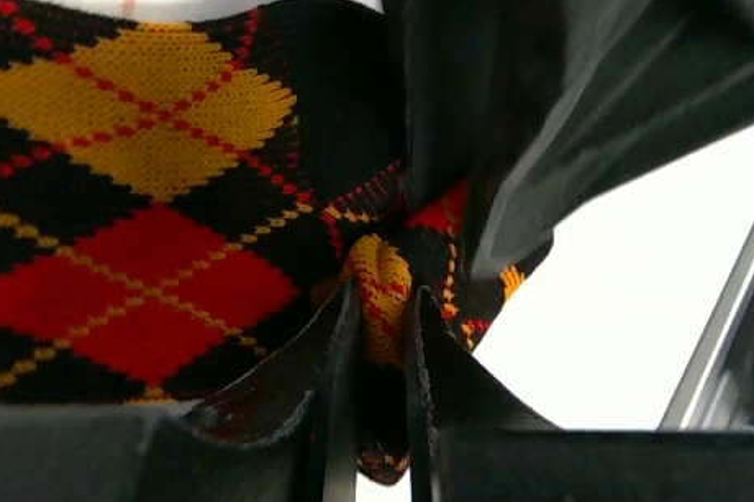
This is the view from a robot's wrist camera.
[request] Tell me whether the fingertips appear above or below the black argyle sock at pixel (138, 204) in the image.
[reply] Below
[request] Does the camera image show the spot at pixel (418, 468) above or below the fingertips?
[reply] Below
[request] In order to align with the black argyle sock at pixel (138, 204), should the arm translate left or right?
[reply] Left
